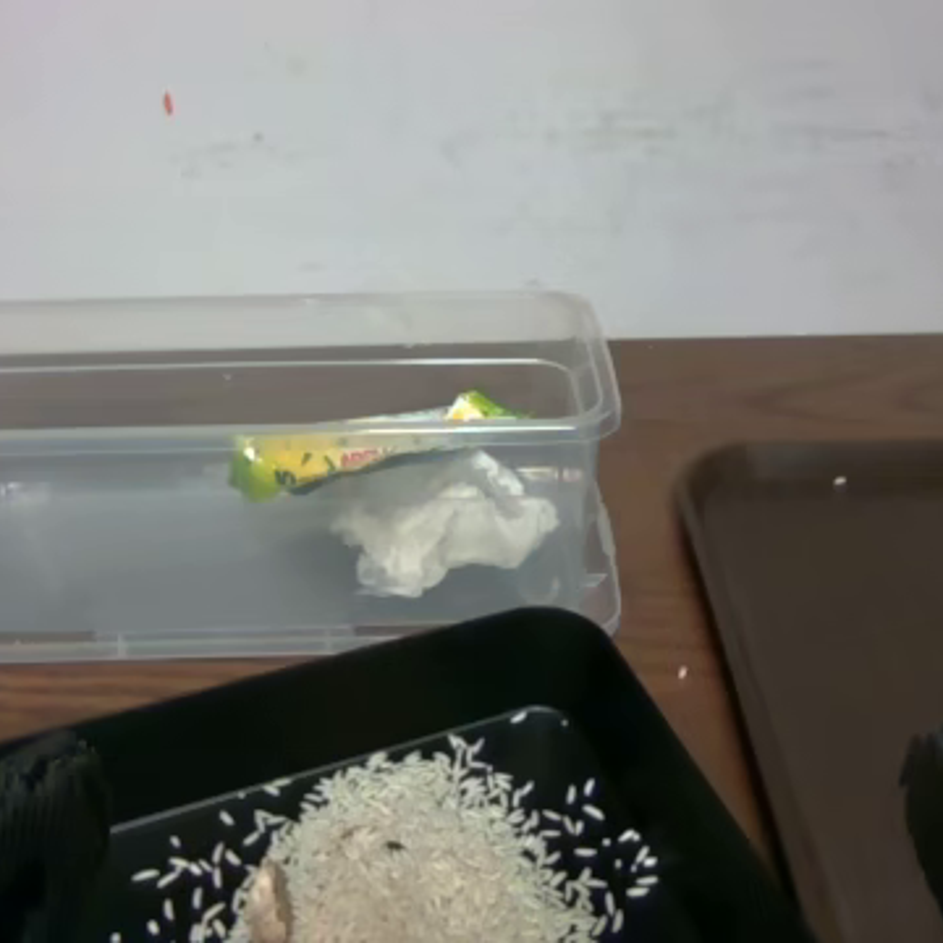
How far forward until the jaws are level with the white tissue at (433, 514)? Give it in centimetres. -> 22.5
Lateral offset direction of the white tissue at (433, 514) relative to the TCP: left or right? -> left
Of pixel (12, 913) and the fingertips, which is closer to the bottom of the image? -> pixel (12, 913)
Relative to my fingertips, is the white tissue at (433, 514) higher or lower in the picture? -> higher
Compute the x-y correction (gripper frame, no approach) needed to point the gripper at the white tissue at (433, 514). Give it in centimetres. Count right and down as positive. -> -2.7, 9.1
